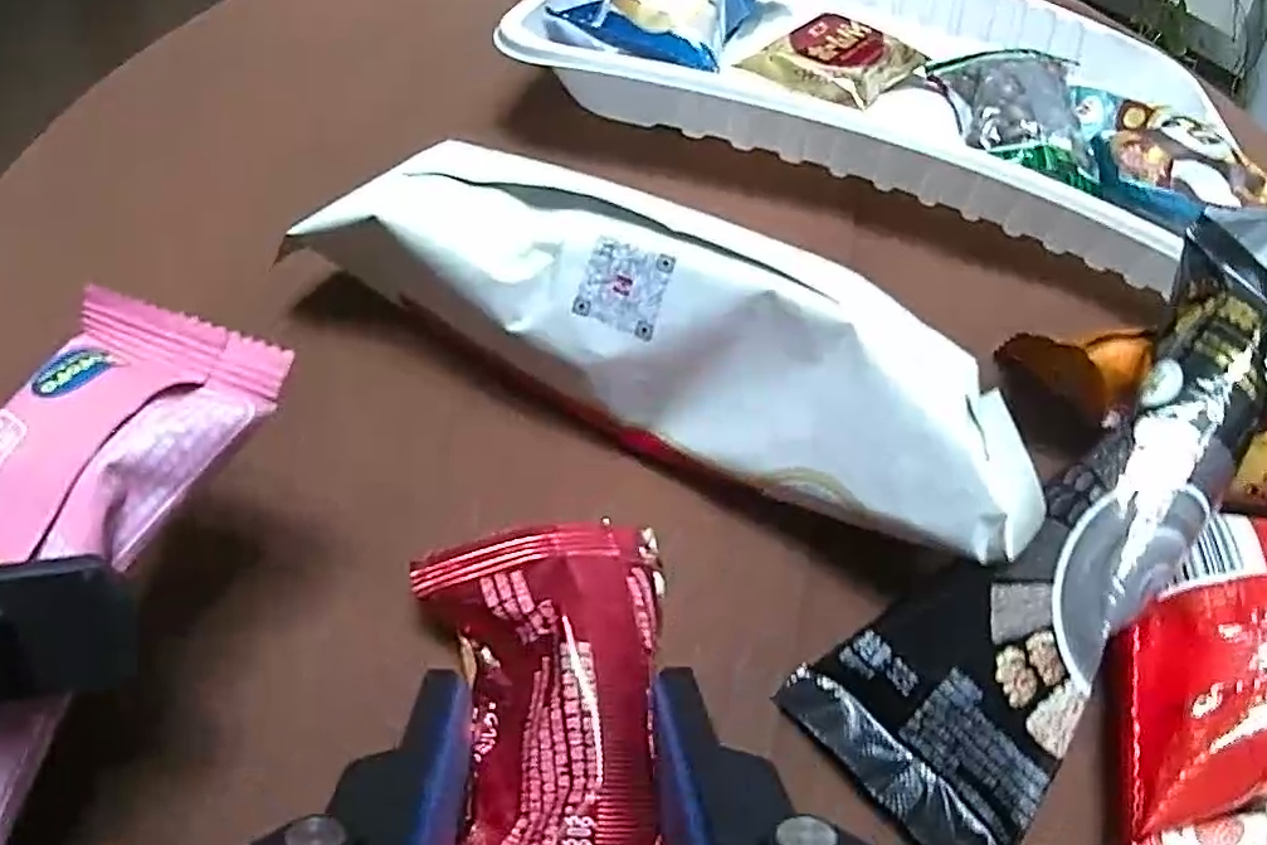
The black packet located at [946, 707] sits 0.11 metres from the camera.
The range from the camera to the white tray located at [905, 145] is 0.18 metres.
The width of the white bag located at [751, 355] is 0.04 metres.
